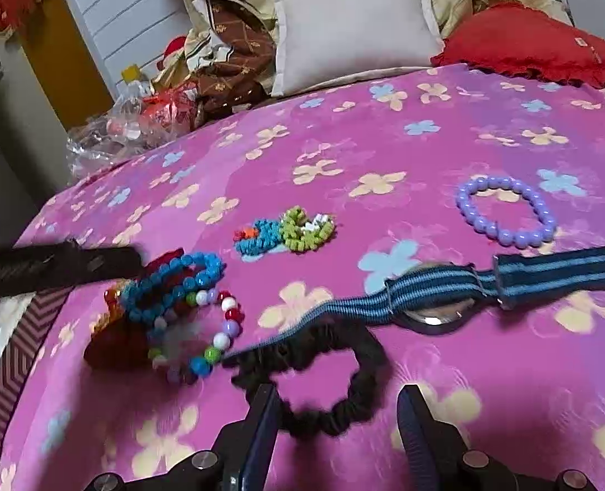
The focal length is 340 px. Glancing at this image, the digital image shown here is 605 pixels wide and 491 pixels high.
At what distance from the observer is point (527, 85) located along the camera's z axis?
14.72 inches

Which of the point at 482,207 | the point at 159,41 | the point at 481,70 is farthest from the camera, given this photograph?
the point at 159,41

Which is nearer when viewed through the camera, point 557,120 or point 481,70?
point 557,120

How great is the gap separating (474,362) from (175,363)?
0.161 meters

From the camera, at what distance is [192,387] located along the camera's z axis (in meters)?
0.168

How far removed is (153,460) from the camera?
138 millimetres

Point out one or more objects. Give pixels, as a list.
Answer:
- box (5, 358)

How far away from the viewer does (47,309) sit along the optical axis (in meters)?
0.280

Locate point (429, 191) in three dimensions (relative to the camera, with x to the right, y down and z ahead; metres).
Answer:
(0.089, -0.041, 0.232)

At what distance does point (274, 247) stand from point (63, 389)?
206 mm

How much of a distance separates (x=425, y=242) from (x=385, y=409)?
10.5 centimetres

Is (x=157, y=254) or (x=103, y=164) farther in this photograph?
(x=103, y=164)

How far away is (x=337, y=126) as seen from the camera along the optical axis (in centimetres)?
38.7

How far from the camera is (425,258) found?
184 millimetres

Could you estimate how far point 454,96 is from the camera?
38.0 cm

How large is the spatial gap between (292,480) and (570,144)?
0.339 metres

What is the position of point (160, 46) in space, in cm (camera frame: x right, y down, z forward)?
(-50.0, -71.8, 98.0)

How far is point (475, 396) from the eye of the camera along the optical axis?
0.377 ft
